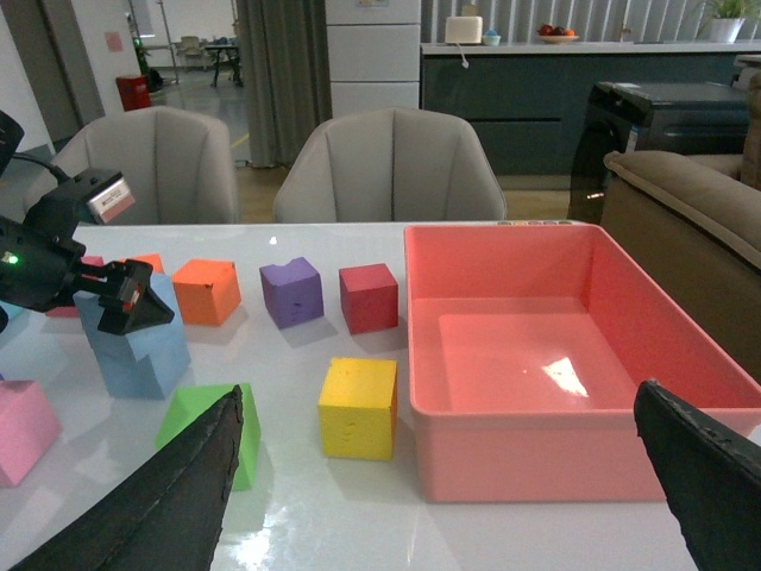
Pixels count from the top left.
For a two-finger grasp, how wide is the yellow cube seen at (358,399), in centimetres? 6.4
The yellow cube seen at (358,399) and the coral-red plastic bin: which is further from the camera? coral-red plastic bin
Given the green cube seen at (192,401) and the blue block seen at (144,363), return the one closer to the camera. green cube
